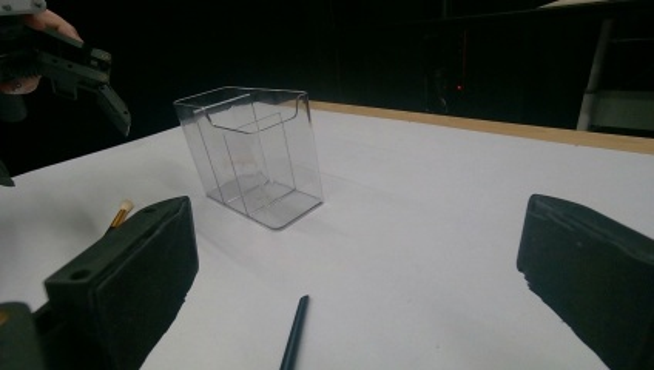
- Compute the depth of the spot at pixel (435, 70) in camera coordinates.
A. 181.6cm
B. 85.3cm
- A
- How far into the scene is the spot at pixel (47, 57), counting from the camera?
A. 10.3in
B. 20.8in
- A
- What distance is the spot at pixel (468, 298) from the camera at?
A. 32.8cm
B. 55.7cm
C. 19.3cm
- C
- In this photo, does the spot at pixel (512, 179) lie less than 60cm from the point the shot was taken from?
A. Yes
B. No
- A
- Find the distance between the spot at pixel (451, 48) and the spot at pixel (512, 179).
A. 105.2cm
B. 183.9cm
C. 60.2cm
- B
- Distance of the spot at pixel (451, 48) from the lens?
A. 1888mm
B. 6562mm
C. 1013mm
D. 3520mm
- A
